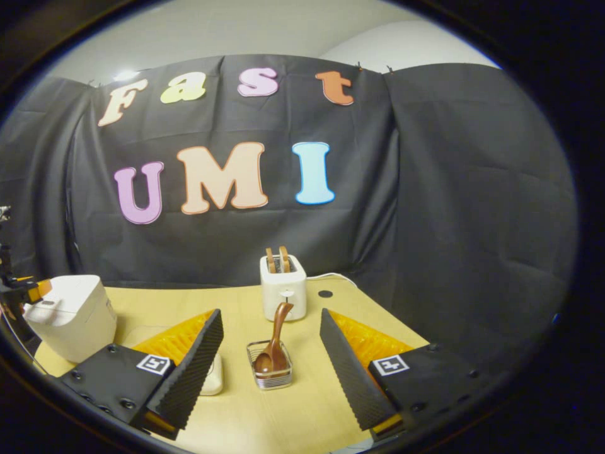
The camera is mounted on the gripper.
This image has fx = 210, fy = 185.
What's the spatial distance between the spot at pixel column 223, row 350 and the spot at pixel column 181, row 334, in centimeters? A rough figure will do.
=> roughly 42 cm
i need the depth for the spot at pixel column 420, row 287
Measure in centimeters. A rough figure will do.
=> About 82 cm.
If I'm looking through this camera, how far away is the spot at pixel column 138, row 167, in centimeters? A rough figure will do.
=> Somewhere near 65 cm.
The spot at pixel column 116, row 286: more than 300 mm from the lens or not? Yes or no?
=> Yes.
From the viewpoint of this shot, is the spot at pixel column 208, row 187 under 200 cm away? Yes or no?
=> Yes.
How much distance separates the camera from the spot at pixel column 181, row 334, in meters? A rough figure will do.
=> About 0.09 m.
